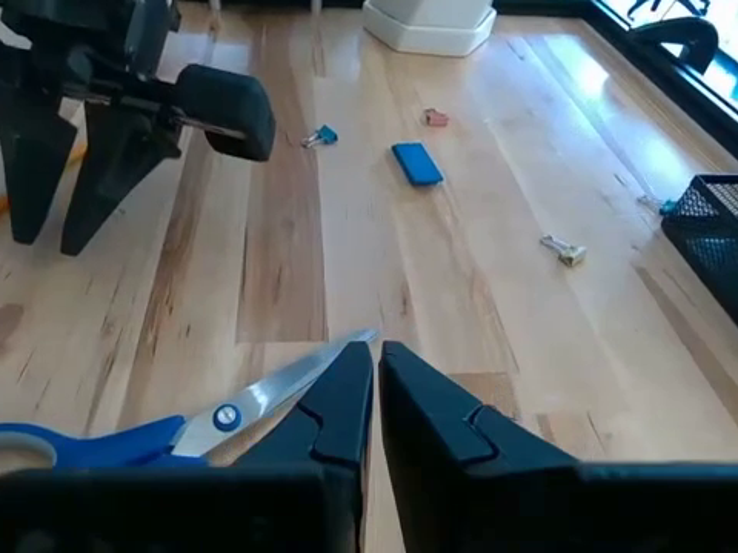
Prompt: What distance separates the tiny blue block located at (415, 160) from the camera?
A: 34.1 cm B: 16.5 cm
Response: A

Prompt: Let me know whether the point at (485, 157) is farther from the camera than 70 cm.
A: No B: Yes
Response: A

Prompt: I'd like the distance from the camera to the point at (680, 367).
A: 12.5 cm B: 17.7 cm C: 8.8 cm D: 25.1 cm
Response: D

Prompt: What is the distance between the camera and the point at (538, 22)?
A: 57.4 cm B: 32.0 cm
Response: A

